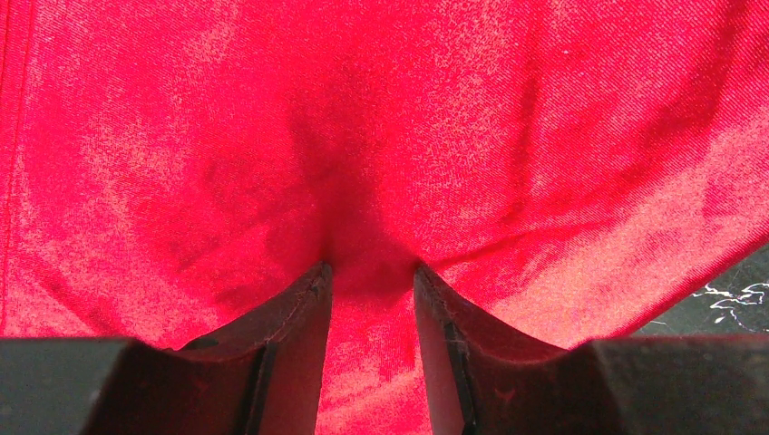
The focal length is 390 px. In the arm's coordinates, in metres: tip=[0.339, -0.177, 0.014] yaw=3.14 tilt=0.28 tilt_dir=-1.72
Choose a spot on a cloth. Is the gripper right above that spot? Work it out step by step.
Cloth: pixel (511, 140)
Spot straight below the gripper: (371, 267)
Offset right in the picture ≈ 0.044 m
Offset up in the picture ≈ 0.052 m
Picture right, in the arm's axes = (cos(yaw), sin(yaw)) = (cos(3.14), sin(3.14)) = (-1.000, 0.002)
Picture up, in the arm's axes = (-sin(yaw), cos(yaw)) = (-0.002, -1.000)
Move = offset right * picture right + offset up * picture up = 0.044 * (-1.000, 0.002) + 0.052 * (-0.002, -1.000) = (-0.044, -0.052) m
New position = tip + move = (0.339, -0.177) + (-0.044, -0.052) = (0.295, -0.229) m
Distance to move = sqrt((-0.044)^2 + (-0.052)^2) = 0.068 m
Lined up (within 0.02 m)? 0.068 >= 0.02, so no
